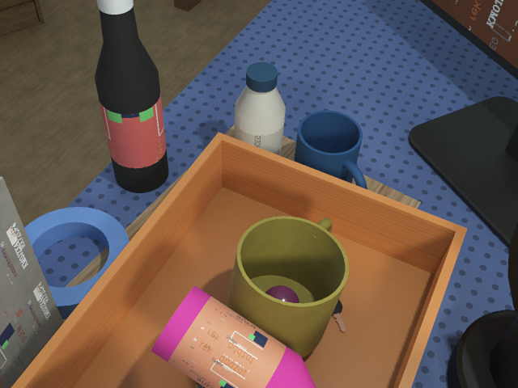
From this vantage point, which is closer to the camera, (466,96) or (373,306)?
(373,306)

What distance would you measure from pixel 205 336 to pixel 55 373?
13.2 cm

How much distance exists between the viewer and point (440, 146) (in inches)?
28.24

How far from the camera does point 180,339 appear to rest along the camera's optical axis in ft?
1.446

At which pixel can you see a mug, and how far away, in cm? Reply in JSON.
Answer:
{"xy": [293, 266], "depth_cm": 55.8}

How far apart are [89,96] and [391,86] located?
151.1 centimetres

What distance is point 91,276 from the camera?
59.3cm

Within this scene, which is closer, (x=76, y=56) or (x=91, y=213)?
(x=91, y=213)

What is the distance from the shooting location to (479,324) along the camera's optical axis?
1.760ft

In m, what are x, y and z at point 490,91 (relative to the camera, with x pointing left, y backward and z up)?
(-0.305, -0.803, 0.135)

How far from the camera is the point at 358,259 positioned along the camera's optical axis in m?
0.616

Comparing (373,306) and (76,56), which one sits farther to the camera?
(76,56)

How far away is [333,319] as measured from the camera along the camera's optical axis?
56.9 cm

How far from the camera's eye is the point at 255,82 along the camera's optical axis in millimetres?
570

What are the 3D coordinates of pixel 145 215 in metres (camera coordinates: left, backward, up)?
(0.121, -0.645, -0.023)

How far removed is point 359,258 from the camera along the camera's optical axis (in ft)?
2.022

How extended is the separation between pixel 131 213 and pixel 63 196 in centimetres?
123.5

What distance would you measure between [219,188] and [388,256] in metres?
0.195
